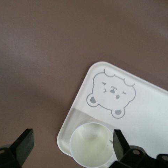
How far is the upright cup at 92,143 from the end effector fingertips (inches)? The upright cup at 92,143 is 6.2 in away.
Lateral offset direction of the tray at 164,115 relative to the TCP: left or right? That's right.
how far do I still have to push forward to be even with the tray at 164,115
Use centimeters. I'd say 14.3 cm.
